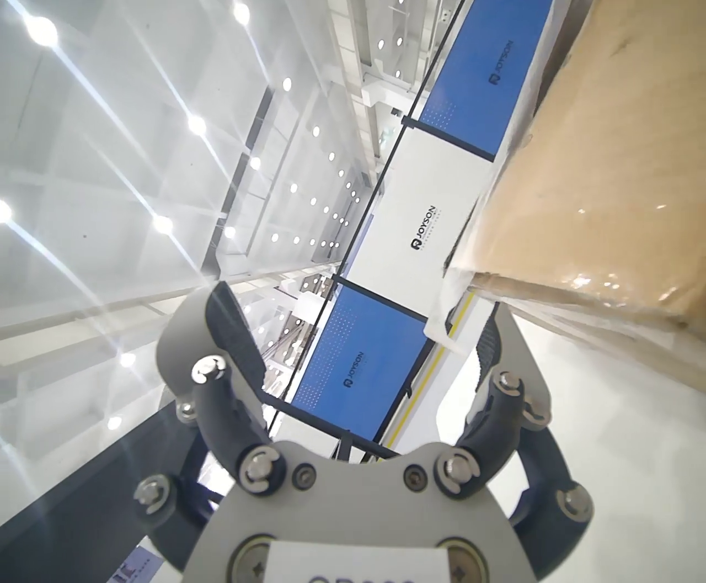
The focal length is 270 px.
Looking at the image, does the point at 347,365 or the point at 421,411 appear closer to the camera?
the point at 421,411

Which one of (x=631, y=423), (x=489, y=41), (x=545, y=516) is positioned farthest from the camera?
(x=489, y=41)

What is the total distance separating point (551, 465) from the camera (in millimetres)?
71

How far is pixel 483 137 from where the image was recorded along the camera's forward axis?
7.027 feet

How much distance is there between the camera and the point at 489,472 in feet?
0.200

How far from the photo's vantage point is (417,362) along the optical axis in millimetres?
2508

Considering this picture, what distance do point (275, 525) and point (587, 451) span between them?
0.957 ft

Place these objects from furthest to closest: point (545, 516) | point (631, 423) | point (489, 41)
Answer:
point (489, 41) > point (631, 423) > point (545, 516)

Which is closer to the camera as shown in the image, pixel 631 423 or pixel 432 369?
pixel 631 423

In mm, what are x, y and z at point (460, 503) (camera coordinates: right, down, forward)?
(22, 47, 56)

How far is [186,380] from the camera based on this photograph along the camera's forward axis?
7.7 cm

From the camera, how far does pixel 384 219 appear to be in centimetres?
233.5

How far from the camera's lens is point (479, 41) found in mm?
2013

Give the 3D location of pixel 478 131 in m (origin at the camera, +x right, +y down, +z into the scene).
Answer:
(0.977, -1.335, 2.138)

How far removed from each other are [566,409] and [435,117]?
2502 mm

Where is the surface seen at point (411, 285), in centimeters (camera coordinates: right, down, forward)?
(46.8, -6.1, 239.8)

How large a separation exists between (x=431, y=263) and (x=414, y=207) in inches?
20.08

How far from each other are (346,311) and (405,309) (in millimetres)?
552

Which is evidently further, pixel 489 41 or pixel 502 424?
pixel 489 41

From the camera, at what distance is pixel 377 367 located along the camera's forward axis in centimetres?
254.0

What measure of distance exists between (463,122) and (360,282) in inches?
62.84

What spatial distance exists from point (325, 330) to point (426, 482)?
251.8 centimetres

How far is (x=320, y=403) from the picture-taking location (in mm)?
2634
